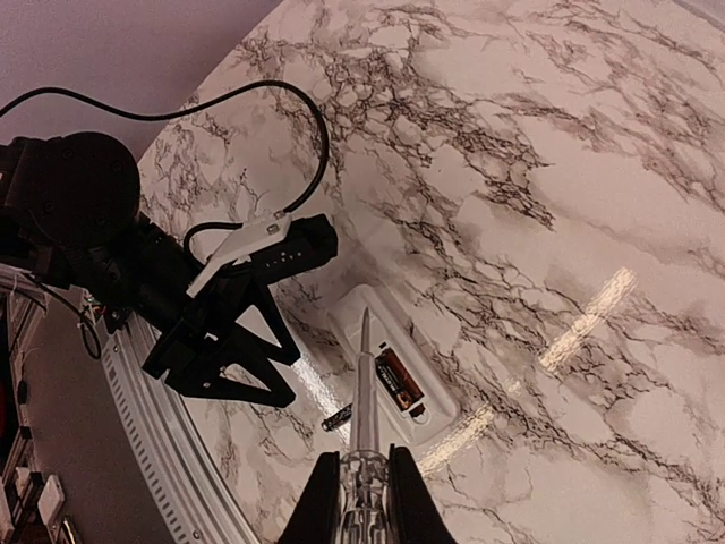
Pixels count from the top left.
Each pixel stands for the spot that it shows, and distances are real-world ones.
The distance from point [274, 100] to point [122, 281] is three hundred thirty millimetres.
The distance from point [400, 155] to point [568, 118] is one hundred fifty-nine millimetres.
The distance from point [493, 422] to point [225, 337] is one hundred ninety-five millimetres.
The distance from the camera to point [493, 422] is two hundred fifty-eight millimetres.
In this image, the depth of point [400, 155] is roughly three hundred fifty-one millimetres.
